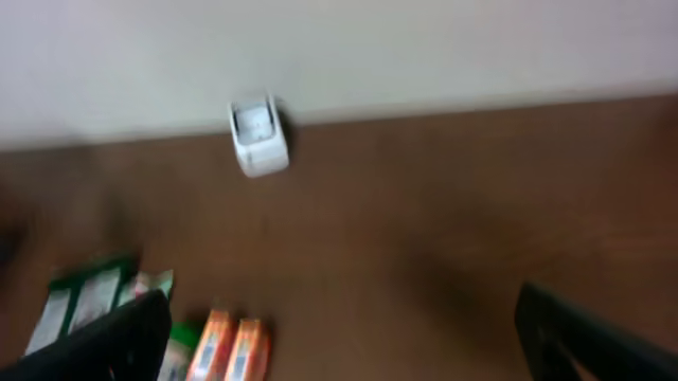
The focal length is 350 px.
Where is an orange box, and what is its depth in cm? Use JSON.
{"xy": [248, 361], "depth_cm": 39.8}
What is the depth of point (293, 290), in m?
0.487
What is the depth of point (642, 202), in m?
0.496
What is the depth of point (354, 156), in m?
0.650
